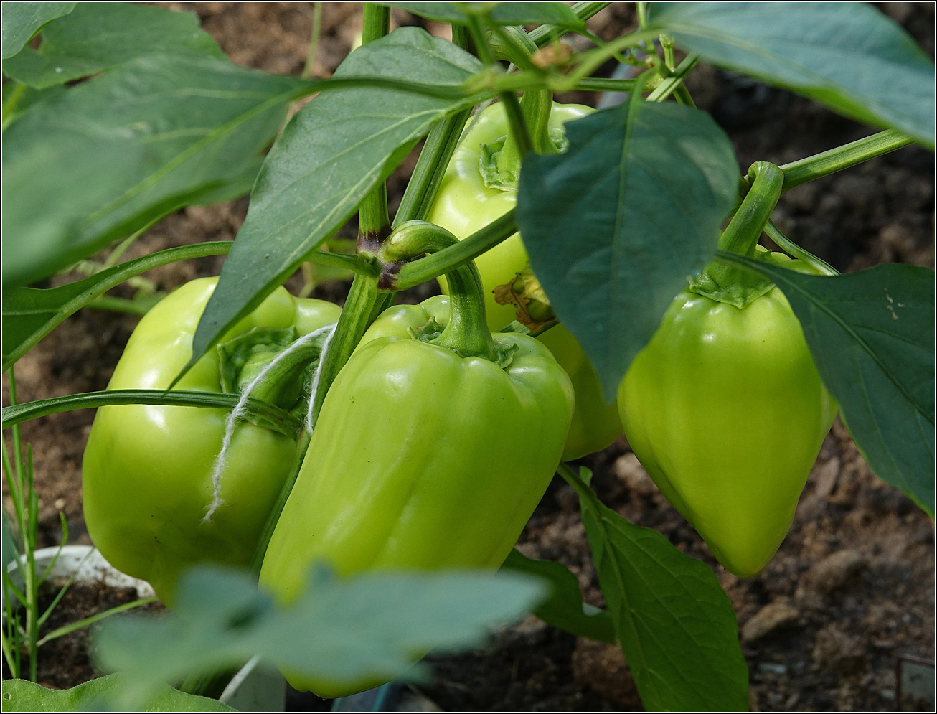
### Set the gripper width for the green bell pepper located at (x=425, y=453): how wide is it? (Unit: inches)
Something like 2.4 inches.

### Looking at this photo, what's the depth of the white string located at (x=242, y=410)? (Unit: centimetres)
About 38.6 centimetres.

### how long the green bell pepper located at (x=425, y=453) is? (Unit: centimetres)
10.6 centimetres or so.

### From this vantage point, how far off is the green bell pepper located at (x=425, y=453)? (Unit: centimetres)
Looks like 33.1 centimetres.

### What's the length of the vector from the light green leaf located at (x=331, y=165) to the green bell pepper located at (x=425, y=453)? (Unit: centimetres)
Close to 7.7 centimetres.

